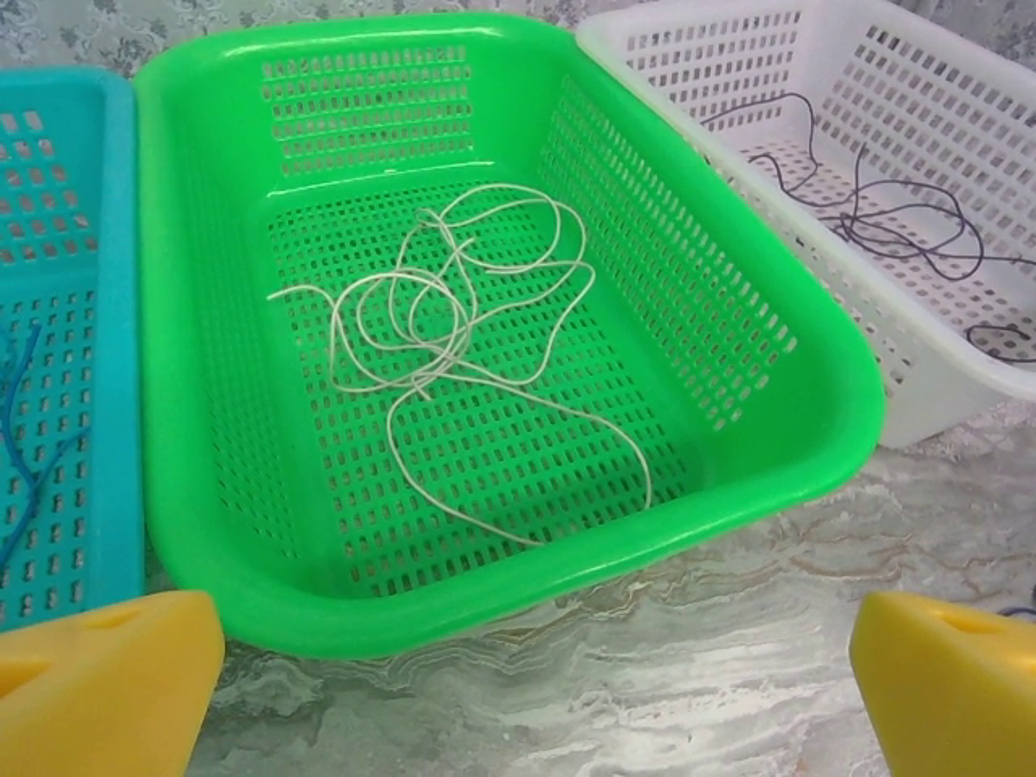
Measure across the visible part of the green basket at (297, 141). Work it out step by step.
Physical size ≈ 26.6 cm
Edge pixels: (144, 355), (835, 302)
Size in pixels = sqrt((835 - 144)^2 + (355 - 302)^2) = 693 px
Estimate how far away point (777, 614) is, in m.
0.282
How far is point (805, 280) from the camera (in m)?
0.272
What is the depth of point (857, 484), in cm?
32.8
